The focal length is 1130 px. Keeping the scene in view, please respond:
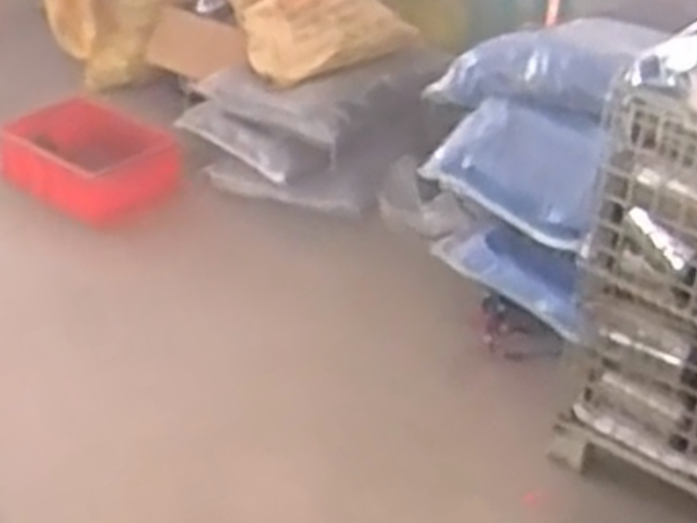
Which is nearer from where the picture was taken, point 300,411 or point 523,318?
point 300,411

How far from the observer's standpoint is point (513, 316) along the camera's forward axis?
2.466 meters

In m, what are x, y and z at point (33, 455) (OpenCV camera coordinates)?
(-0.533, 0.328, 2.007)

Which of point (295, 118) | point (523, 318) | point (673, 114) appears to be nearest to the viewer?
point (673, 114)

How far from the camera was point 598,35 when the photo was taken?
7.316 ft

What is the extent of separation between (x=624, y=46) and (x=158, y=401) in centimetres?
113.2

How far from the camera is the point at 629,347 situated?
1.870m

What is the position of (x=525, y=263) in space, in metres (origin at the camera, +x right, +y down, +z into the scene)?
(0.367, 0.004, 2.321)

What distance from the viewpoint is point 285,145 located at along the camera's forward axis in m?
2.663

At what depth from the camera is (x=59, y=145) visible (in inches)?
102.22

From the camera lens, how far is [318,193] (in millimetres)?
2624

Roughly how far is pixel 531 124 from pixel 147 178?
37.78 inches

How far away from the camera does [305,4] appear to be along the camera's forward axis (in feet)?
8.766

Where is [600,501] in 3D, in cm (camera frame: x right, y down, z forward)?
(44.8, 42.5, 199.6)

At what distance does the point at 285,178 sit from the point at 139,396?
31.67 inches

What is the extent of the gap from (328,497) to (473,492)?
255mm

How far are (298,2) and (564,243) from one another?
94.4 centimetres

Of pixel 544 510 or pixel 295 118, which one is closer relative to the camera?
pixel 544 510

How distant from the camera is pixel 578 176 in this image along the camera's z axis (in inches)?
87.62

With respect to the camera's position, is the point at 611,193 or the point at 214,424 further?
the point at 214,424

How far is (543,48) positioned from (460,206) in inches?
19.65

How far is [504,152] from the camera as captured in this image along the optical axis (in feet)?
7.612

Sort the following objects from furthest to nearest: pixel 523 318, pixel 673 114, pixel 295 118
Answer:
pixel 295 118 → pixel 523 318 → pixel 673 114
